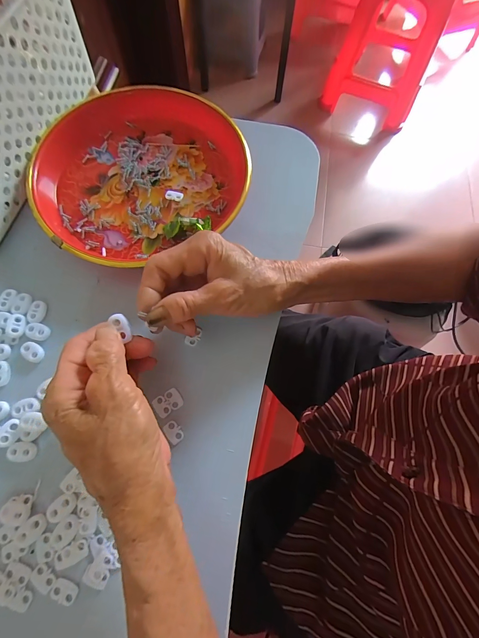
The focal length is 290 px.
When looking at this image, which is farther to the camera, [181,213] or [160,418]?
[181,213]

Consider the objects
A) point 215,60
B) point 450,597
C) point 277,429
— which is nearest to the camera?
point 450,597

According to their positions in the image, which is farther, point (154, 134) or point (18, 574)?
point (154, 134)

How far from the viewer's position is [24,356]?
256mm

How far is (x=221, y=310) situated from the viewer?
216mm

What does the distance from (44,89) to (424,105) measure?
199.3 cm

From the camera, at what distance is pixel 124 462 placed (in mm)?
156

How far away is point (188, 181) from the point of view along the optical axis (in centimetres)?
31.7

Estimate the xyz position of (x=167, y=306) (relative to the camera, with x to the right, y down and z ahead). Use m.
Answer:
(-0.052, -0.009, 0.207)

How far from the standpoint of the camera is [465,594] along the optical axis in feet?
0.562

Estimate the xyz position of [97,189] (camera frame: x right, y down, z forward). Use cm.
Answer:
(-15.3, -14.0, 31.1)

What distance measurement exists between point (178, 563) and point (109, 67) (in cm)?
143.2

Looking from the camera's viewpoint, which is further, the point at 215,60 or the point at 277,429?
the point at 215,60

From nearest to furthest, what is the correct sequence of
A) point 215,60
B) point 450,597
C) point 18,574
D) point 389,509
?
point 450,597 < point 18,574 < point 389,509 < point 215,60

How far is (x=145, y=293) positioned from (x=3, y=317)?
0.159 meters

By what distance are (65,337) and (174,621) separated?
222 millimetres

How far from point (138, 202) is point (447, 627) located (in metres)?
0.410

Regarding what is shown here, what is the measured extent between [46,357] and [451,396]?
0.350 meters

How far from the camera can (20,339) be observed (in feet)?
0.863

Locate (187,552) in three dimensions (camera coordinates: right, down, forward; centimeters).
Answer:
(-3.1, 13.6, 16.9)

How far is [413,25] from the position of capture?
165.8 cm

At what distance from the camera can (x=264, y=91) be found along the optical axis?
132.8 centimetres

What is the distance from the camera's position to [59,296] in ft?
0.924
